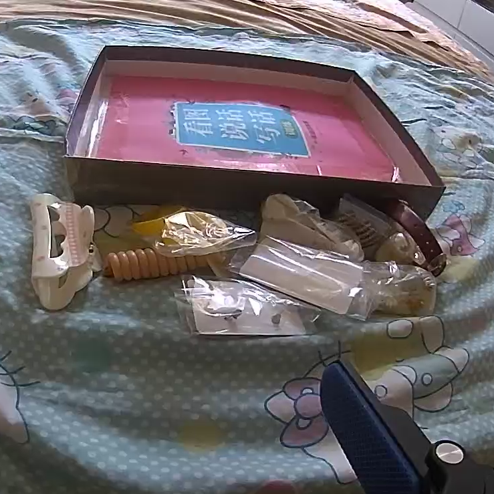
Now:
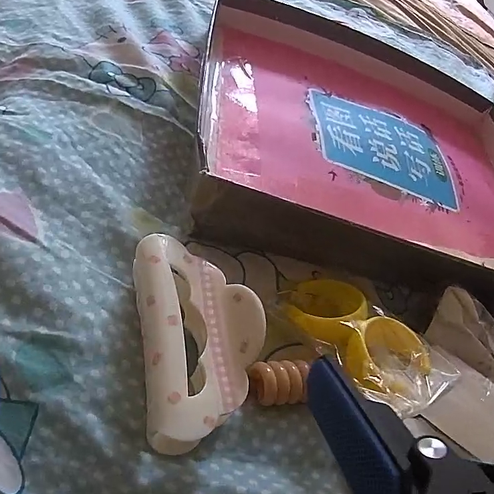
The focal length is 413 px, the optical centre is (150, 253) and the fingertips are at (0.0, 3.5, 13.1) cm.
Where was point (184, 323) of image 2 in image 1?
[52, 229]
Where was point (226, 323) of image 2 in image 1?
[77, 227]
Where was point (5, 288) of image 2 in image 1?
out of view
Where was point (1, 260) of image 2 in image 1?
out of view
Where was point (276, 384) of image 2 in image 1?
[118, 264]
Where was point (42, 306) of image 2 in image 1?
out of view
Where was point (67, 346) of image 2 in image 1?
out of view
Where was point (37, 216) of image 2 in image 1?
out of view
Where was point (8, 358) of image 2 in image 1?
out of view
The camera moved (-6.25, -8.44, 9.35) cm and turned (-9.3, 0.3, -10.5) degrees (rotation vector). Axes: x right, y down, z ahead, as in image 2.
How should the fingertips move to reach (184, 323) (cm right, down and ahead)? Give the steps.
Same point in image 1: (52, 229)
Lens distortion: small
Corrected for the turn = (52, 229) rotated by (9.3, -0.3, 10.5) degrees = (60, 142)
Parallax in y = 142 − 323 = -181 px
Pixels from centre = 142 − 253 = -111 px
Depth = (focal length × move down − pixels from centre × move ahead) ÷ parallax = (413 × (-8.44) − (-111) × 9.35) ÷ (-181) = (-3485.72 − (-1037.85)) ÷ (-181) = -2447.87 ÷ (-181) = 13.5 cm
Right of the camera = (x − centre x) × depth ÷ focal length = (184 − 150) × 13.5 ÷ 413 = 1.1 cm
Down from the camera = (y − centre y) × depth ÷ focal length = (323 − 253) × 13.5 ÷ 413 = 2.3 cm
Offset = (right, down, depth) − fingertips = (1.1, 2.3, 13.5) − (0.0, 3.5, 13.1) = (1.1, -1.2, 0.4) cm
Between the fingers? maybe
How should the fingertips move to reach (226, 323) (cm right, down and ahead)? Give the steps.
Same point in image 1: (77, 227)
Lens distortion: small
Corrected for the turn = (77, 227) rotated by (9.3, -0.3, 10.5) degrees = (85, 145)
Parallax in y = 145 − 323 = -178 px
Pixels from centre = 145 − 253 = -108 px
Depth = (focal length × move down − pixels from centre × move ahead) ÷ parallax = (413 × (-8.44) − (-108) × 9.35) ÷ (-178) = (-3485.72 − (-1009.8)) ÷ (-178) = -2475.92 ÷ (-178) = 13.9 cm
Right of the camera = (x − centre x) × depth ÷ focal length = (226 − 150) × 13.9 ÷ 413 = 2.6 cm
Down from the camera = (y − centre y) × depth ÷ focal length = (323 − 253) × 13.9 ÷ 413 = 2.4 cm
Offset = (right, down, depth) − fingertips = (2.6, 2.4, 13.9) − (0.0, 3.5, 13.1) = (2.6, -1.1, 0.8) cm
Between the fingers? maybe
